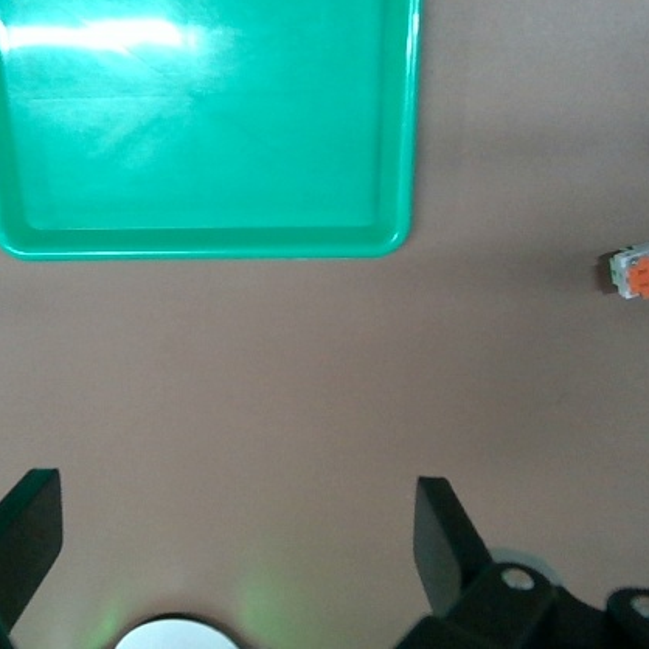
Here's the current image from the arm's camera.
The approach depth from the fingertips to the green tray seen at (190, 75) is about 31.8cm.
Compared with the fingertips, the green tray seen at (190, 75) sits off to the side by 5.7cm to the left.
In the camera picture, the jaws need to travel toward the green tray seen at (190, 75) by going up.
